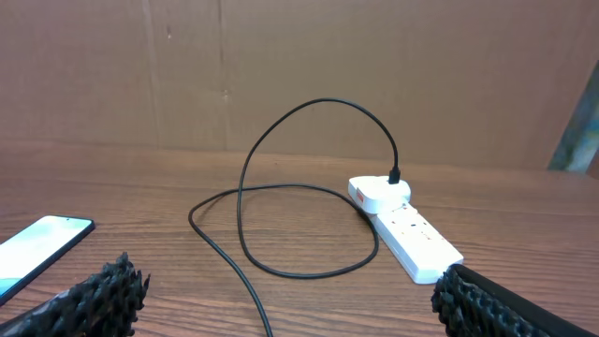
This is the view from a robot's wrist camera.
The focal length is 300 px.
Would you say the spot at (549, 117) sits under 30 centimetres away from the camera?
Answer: No
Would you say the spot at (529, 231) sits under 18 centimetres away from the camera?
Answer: No
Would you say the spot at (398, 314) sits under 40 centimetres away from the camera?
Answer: Yes
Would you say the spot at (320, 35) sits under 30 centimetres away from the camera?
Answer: No
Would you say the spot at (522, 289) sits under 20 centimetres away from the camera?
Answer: No
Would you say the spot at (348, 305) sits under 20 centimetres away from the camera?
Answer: No
